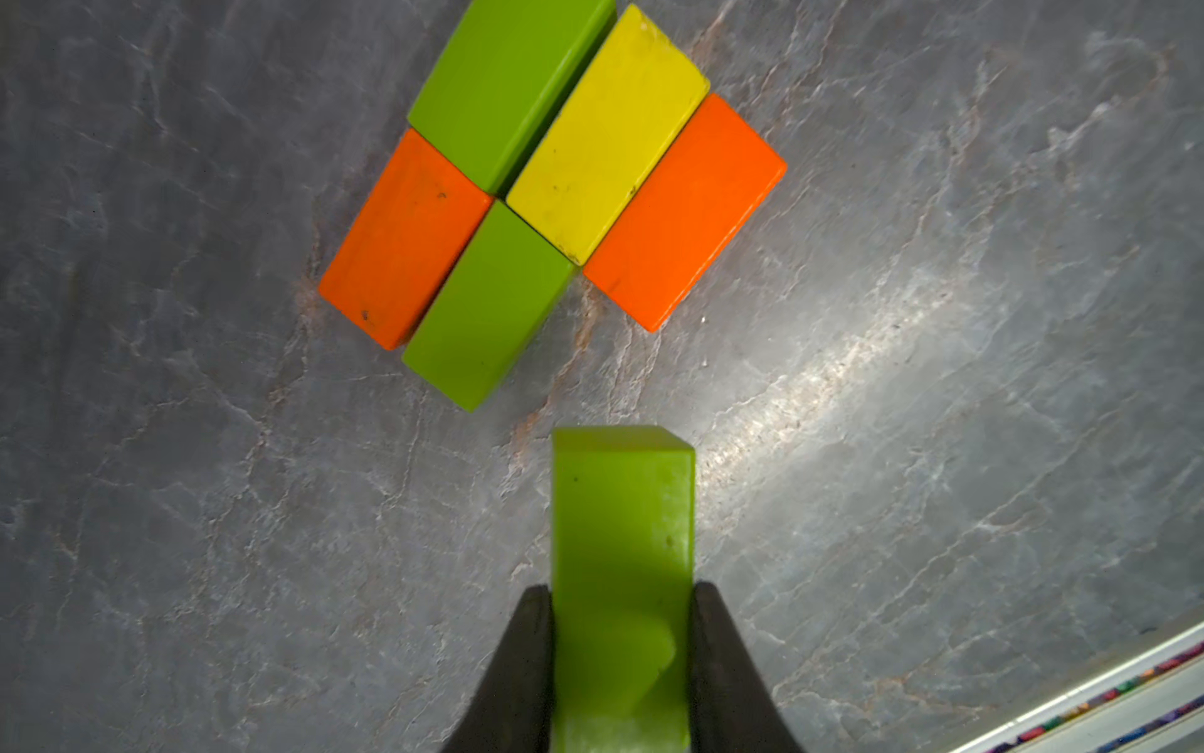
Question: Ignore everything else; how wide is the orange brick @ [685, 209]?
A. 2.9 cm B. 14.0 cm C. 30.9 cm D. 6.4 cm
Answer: A

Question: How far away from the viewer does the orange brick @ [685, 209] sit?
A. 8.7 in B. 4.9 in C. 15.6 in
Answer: B

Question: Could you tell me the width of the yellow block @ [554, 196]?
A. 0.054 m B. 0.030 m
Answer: B

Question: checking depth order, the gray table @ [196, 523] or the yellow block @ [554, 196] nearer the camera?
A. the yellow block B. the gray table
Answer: A

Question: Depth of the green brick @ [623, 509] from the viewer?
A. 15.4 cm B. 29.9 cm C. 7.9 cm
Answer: C

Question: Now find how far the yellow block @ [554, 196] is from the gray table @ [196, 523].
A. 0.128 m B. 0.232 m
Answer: B

